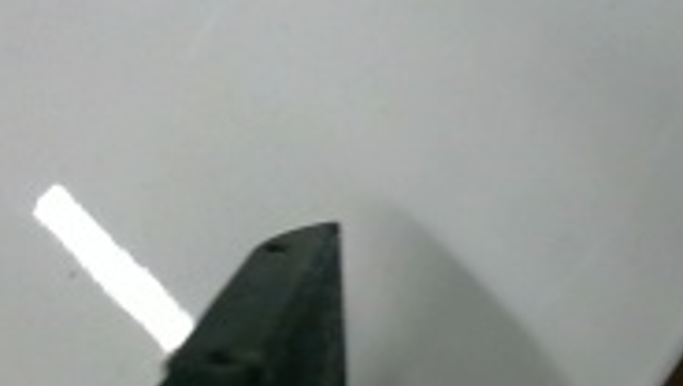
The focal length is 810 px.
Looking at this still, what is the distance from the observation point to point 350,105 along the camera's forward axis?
12.7 cm

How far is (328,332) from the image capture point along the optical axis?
0.088 meters

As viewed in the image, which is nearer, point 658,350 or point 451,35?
point 658,350

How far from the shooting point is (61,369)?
4.79 inches

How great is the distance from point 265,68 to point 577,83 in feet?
0.164

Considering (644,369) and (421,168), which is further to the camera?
(421,168)

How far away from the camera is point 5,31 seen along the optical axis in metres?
0.151

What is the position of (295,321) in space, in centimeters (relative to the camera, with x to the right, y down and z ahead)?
(-0.4, 1.2, 7.6)

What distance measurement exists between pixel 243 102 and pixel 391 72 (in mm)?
25

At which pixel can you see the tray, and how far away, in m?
(618,76), 0.110 m

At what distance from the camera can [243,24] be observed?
137 millimetres

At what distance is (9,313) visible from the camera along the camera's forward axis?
0.137 metres

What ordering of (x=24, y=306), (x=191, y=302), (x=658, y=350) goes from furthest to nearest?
(x=24, y=306)
(x=191, y=302)
(x=658, y=350)

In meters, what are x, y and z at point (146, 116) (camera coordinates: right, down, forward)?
(-0.031, -0.012, 0.139)

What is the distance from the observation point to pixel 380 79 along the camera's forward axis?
12.7 cm

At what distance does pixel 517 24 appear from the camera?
0.393 ft

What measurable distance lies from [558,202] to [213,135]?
56 millimetres

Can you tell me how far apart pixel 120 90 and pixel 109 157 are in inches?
0.45

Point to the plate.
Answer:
(257, 35)
